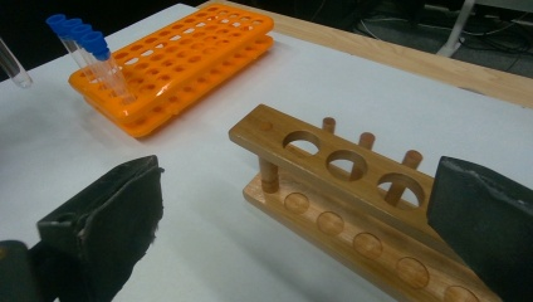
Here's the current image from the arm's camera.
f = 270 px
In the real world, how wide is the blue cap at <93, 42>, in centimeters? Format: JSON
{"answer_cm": 1.7}
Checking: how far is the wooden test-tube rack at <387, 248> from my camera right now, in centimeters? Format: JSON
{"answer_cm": 18.9}
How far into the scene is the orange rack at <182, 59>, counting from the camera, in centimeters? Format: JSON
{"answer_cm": 31.9}
